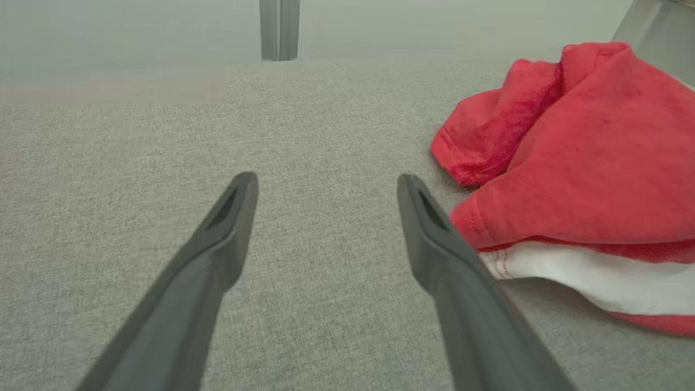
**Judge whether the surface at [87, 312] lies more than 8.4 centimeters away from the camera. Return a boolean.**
True

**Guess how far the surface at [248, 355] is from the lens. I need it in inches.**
Roughly 6.3 inches.

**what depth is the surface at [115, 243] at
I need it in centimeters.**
Its depth is about 18.5 centimeters.

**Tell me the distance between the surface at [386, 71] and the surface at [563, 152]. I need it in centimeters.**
It comes to 24.5 centimeters.

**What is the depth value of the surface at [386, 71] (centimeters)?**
Close to 39.4 centimeters.

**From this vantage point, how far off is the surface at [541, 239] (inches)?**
Roughly 7.7 inches from the viewpoint.

